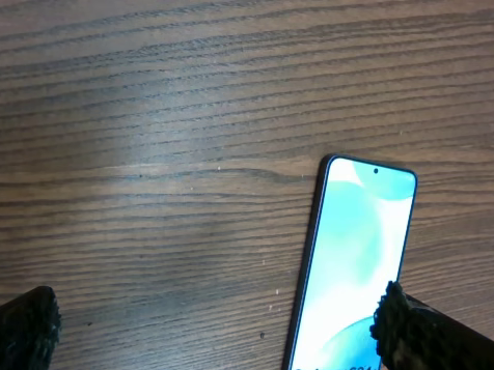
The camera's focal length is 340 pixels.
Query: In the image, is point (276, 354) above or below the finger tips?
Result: below
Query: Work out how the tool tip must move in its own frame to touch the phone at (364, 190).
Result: right 0.091 meters, then down 0.025 meters, then forward 0.124 meters
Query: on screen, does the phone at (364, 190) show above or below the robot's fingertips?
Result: above
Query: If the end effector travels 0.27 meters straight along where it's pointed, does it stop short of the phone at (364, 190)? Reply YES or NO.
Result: NO
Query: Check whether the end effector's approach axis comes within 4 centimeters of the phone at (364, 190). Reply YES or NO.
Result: NO
